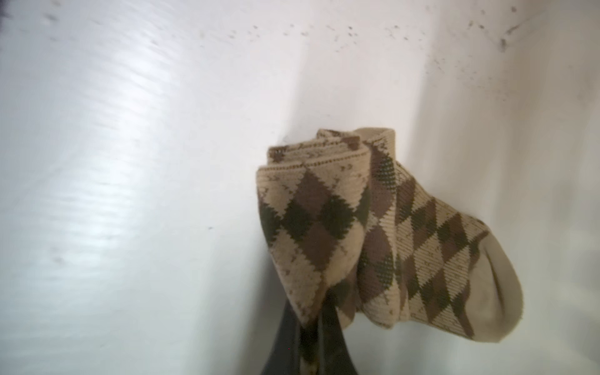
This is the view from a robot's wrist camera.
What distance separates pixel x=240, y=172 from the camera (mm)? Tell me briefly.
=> Pixel x=240, y=172 has a depth from the camera of 99 mm.
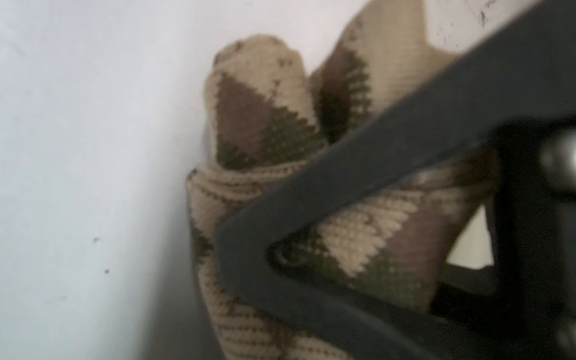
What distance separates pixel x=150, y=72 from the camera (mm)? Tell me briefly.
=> Pixel x=150, y=72 has a depth from the camera of 83 mm.
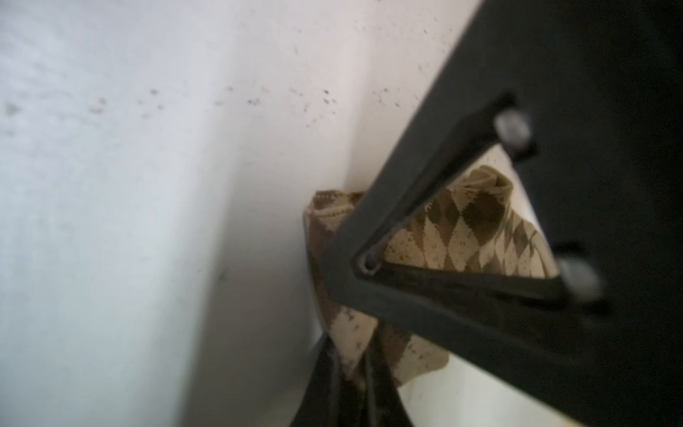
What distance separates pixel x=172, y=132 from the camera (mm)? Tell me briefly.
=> Pixel x=172, y=132 has a depth from the camera of 63 mm.
